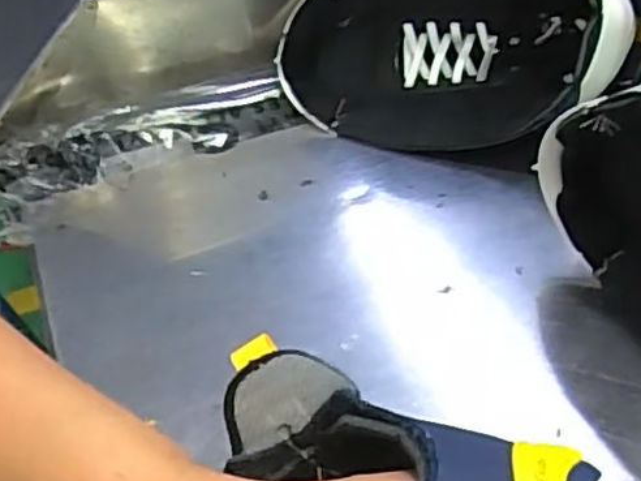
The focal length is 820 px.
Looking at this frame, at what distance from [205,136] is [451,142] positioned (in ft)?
0.622

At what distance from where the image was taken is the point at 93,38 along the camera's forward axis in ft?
1.958

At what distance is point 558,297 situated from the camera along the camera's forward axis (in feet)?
1.522

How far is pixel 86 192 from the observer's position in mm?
592

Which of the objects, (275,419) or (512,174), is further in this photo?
(512,174)

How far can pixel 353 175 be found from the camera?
0.573 meters

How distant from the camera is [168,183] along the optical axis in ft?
1.953

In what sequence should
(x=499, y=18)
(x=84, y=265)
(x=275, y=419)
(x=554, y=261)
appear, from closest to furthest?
(x=275, y=419) → (x=554, y=261) → (x=84, y=265) → (x=499, y=18)

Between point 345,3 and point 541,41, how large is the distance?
5.90 inches

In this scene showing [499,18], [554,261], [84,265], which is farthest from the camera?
[499,18]

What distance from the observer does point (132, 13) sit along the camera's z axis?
594 millimetres

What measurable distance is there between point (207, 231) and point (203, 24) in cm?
16.9

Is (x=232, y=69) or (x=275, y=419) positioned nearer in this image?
(x=275, y=419)

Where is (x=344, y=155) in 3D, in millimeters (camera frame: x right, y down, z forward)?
(18, -61, 596)

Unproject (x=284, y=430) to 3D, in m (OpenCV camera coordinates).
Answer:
(-0.013, 0.071, 0.307)

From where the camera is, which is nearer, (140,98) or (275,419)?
(275,419)

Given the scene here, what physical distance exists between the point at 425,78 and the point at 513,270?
0.199 m

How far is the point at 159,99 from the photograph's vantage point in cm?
65.2

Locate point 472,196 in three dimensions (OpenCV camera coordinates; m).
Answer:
(0.101, -0.029, 0.542)

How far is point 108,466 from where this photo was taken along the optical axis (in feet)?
0.838

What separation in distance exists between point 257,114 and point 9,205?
0.201m

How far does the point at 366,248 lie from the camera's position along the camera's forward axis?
51.3 cm

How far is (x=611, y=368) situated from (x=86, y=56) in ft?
1.373
